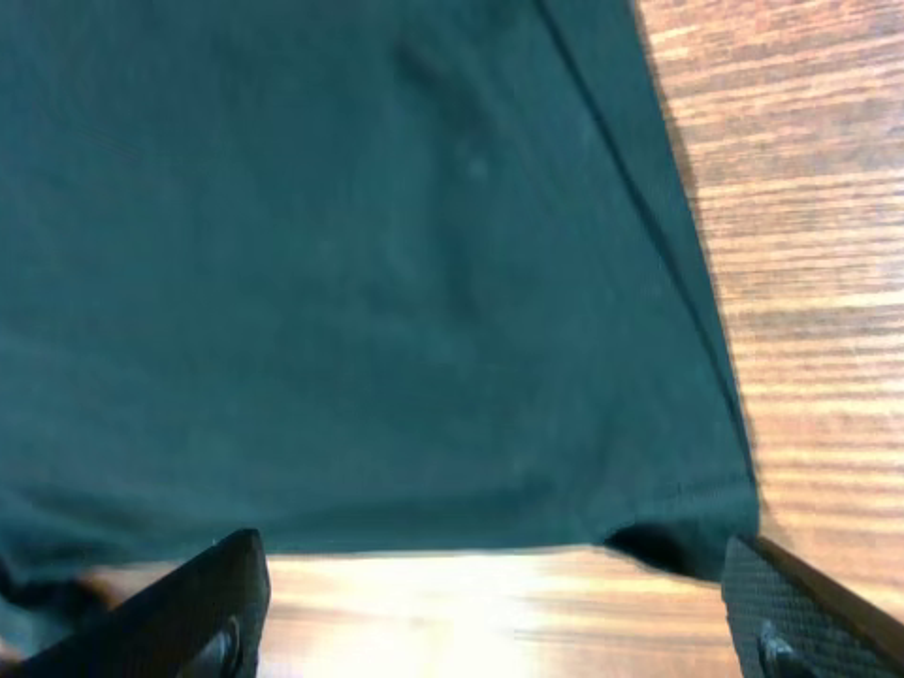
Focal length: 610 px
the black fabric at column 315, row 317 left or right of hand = left
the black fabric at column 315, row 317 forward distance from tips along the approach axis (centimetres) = 10.0
